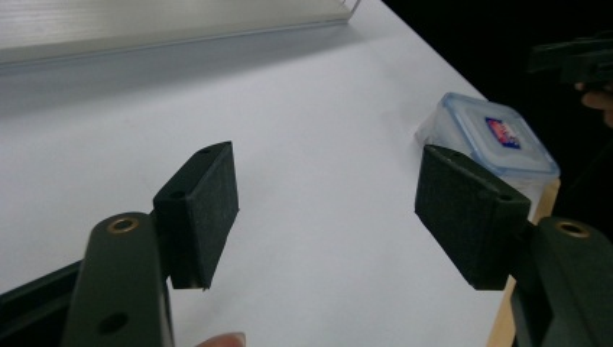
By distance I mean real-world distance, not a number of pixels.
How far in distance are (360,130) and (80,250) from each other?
0.742ft

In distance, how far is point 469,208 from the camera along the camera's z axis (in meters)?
0.084

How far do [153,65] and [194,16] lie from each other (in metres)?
0.063

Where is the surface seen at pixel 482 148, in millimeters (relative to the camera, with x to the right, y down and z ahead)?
(149, -22, 265)

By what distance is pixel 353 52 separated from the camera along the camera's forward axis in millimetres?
368

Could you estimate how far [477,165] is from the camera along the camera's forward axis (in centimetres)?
9.2

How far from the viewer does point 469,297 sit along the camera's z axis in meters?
0.235

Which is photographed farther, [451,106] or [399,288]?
[451,106]

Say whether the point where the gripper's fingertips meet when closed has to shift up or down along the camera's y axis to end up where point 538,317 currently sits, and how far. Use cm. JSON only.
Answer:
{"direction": "down", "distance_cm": 3.5}

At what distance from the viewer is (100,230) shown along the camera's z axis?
0.070 metres

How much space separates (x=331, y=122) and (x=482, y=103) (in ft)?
0.528

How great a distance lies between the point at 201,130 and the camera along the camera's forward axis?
21.4cm

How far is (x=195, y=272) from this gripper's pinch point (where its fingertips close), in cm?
5.3

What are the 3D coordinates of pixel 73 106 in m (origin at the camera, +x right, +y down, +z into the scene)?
(-0.138, -0.040, 0.183)

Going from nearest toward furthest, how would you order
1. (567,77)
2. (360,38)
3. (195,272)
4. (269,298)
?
(195,272), (269,298), (567,77), (360,38)

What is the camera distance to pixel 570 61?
26.8cm

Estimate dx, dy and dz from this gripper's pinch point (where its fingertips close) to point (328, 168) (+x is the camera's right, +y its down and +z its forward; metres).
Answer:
(0.013, 0.000, 0.138)

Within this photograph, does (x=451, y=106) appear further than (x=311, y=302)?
Yes

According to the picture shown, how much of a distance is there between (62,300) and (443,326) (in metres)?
0.218

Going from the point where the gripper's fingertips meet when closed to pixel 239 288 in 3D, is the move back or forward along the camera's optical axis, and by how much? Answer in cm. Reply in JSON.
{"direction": "forward", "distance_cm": 5.9}

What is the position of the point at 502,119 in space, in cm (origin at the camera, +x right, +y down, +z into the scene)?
(19.7, -5.5, 31.4)

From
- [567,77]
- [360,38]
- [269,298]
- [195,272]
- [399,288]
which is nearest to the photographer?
[195,272]

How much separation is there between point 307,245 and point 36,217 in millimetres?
140

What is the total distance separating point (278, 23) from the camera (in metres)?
0.314

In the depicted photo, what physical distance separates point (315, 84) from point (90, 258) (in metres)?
0.265

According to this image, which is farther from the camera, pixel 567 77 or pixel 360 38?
pixel 360 38

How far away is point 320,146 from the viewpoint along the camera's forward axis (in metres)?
0.255
